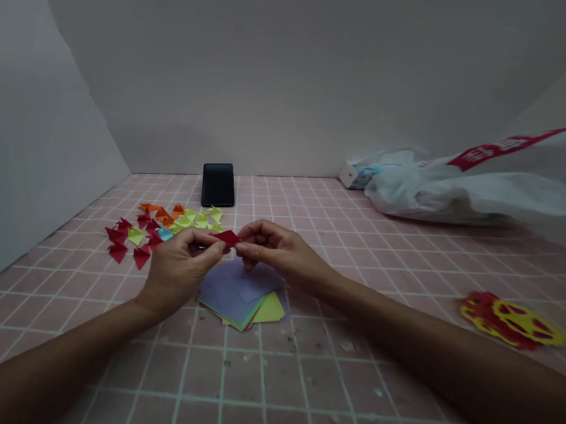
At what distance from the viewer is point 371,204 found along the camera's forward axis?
1.781 ft

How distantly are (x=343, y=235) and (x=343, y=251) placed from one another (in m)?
0.050

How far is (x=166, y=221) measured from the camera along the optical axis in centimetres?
34.3

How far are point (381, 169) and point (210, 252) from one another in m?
0.502

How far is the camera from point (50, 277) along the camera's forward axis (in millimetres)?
208

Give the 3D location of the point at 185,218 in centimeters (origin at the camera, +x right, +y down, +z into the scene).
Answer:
(-19.6, 1.9, 35.7)

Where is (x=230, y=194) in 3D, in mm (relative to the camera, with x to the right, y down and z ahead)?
(-126, -55, 451)

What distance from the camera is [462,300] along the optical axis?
35.1 centimetres

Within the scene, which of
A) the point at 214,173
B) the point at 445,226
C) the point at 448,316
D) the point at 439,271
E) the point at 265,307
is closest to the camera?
the point at 265,307

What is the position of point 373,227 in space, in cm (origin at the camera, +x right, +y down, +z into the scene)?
(16.9, 4.2, 46.7)

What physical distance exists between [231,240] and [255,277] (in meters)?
0.093

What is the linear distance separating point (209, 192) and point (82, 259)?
0.300m

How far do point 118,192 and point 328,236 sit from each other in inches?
20.31

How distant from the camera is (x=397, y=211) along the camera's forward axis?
18.88 inches

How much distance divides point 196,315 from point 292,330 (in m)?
0.120

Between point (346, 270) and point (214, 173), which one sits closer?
point (346, 270)

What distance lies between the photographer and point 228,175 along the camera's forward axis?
478 millimetres

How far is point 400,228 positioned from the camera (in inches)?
18.93

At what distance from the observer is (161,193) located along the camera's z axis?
17.24 inches

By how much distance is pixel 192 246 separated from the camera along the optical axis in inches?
9.21

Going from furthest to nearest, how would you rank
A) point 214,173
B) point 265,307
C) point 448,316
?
point 214,173
point 448,316
point 265,307

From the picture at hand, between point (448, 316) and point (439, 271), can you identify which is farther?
point (439, 271)

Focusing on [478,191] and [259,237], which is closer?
[259,237]
